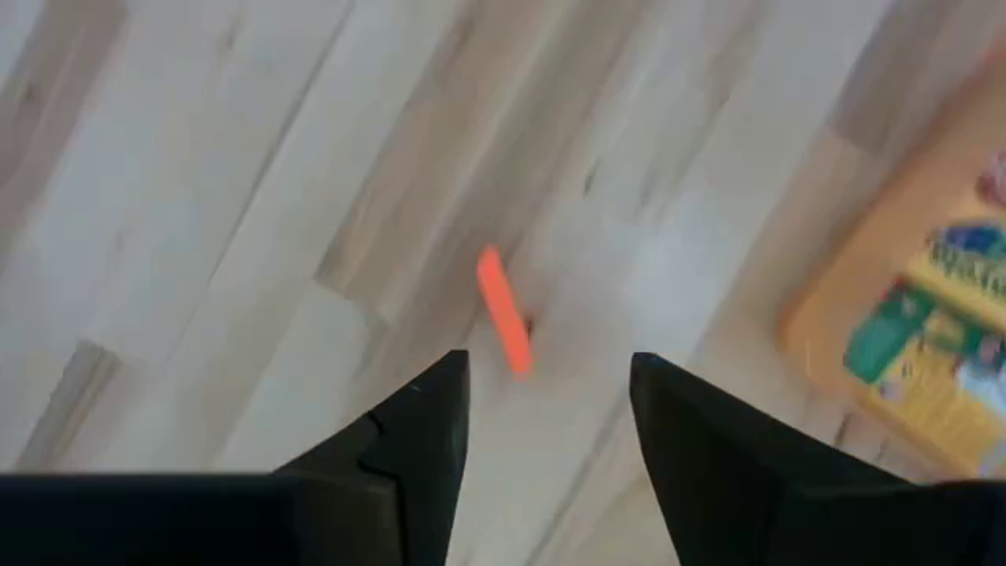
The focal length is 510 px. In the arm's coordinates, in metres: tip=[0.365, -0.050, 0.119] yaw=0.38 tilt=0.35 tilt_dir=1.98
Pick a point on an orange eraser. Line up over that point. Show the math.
Orange eraser: pixel (497, 291)
Going straight down, the gripper lands at: (529, 323)
Error right in the picture: about -0.015 m
Error up in the picture: about 0.014 m
Picture right, in the arm's axes = (cos(yaw), sin(yaw)) = (cos(0.38), sin(0.38)) = (0.929, 0.371)
Picture up, in the arm's axes = (-sin(yaw), cos(yaw)) = (-0.371, 0.929)
Move = error right * picture right + error up * picture up = -0.015 * (0.929, 0.371) + 0.014 * (-0.371, 0.929) = (-0.019, 0.007) m
New position = tip + move = (0.365, -0.050) + (-0.019, 0.007) = (0.346, -0.043) m
Length of the move = sqrt((-0.019)^2 + 0.007^2) = 0.02025 m
Lined up before moving (within 0.02 m)? 0.02025 >= 0.02, so no
